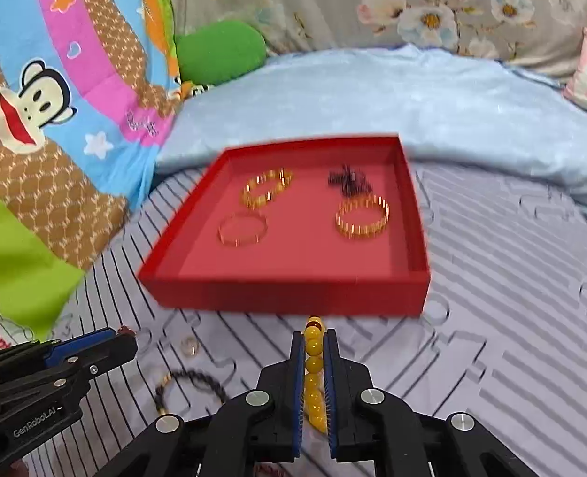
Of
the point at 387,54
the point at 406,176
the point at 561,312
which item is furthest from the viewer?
the point at 387,54

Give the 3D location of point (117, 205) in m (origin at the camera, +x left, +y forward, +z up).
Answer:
(0.292, 0.418, 0.061)

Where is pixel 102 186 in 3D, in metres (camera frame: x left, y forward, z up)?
(0.347, 0.442, 0.103)

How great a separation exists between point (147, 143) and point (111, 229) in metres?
0.21

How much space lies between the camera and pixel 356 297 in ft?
0.63

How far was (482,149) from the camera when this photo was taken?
323 millimetres

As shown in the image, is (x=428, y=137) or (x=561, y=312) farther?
(x=428, y=137)

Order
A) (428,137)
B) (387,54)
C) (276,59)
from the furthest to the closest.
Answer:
(276,59)
(387,54)
(428,137)

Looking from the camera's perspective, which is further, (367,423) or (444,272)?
(444,272)

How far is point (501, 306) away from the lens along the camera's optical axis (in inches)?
7.48

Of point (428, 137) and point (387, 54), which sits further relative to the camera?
point (387, 54)

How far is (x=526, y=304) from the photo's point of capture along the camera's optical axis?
0.18 metres

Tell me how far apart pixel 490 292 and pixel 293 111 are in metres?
0.44

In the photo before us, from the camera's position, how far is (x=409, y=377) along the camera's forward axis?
17.2 cm

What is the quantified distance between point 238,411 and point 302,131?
0.41m

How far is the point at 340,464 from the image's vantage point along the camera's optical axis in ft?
0.46

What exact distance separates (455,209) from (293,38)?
3.293 ft

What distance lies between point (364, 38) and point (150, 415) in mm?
1186

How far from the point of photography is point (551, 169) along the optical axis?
28.4cm

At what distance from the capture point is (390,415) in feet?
0.20

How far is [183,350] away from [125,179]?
0.37 meters

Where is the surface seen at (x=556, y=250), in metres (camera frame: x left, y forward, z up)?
(-0.275, 0.213, -0.003)

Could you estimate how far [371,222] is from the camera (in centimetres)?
29.3
